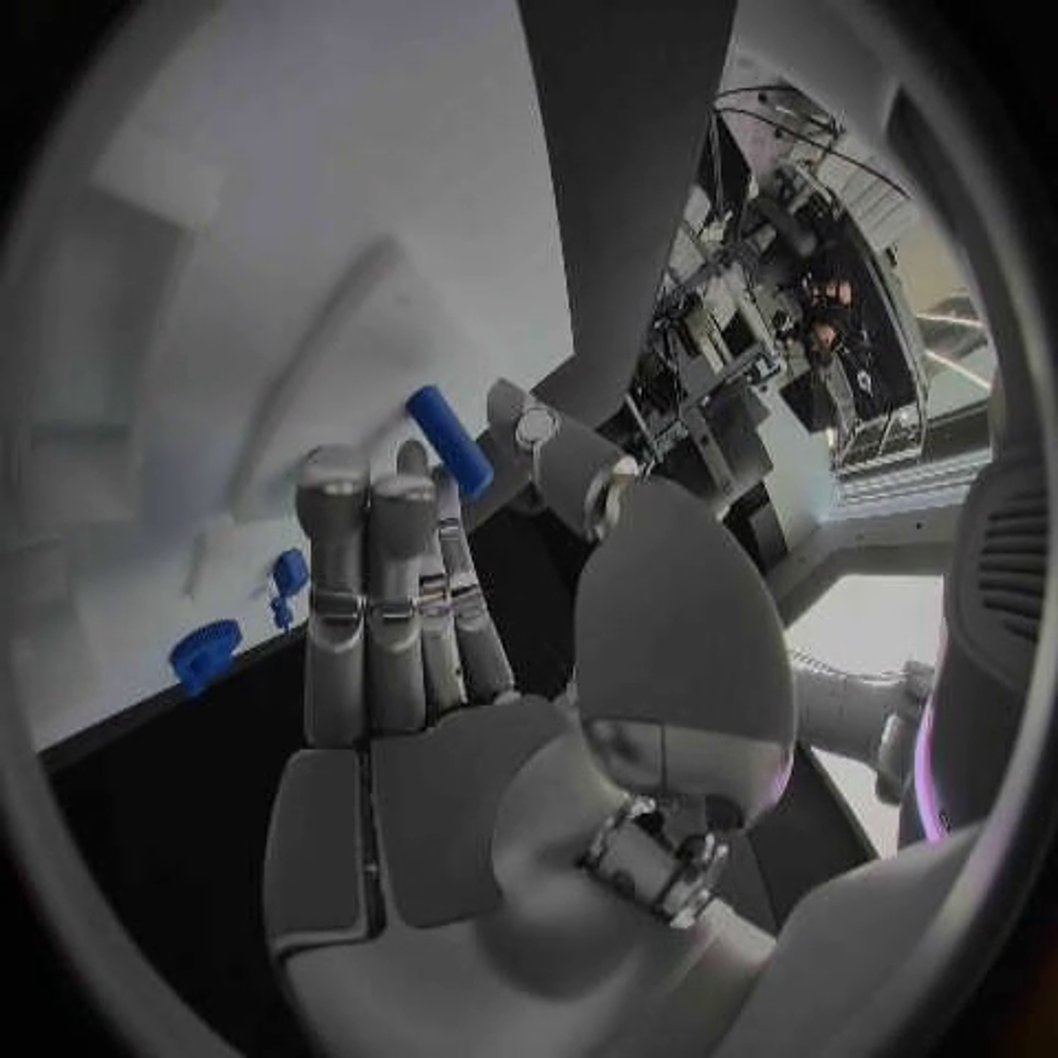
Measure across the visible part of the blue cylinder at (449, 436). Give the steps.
Physical size ≈ 4.6 cm
Edges: (418, 390), (484, 489)
Apparent size = √((484 - 418)² + (489 - 390)²) = 119 px
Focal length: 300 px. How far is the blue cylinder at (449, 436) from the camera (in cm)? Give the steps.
Distance from the camera = focal length × physical size / apparent size = 300 × 4.6 / 119 = 11.6 cm
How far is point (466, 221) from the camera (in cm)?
7.0
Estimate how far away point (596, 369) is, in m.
0.272
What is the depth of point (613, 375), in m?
0.330
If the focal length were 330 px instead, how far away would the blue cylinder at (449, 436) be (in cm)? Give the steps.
Distance from the camera = focal length × physical size / apparent size = 330 × 4.6 / 119 = 12.8 cm
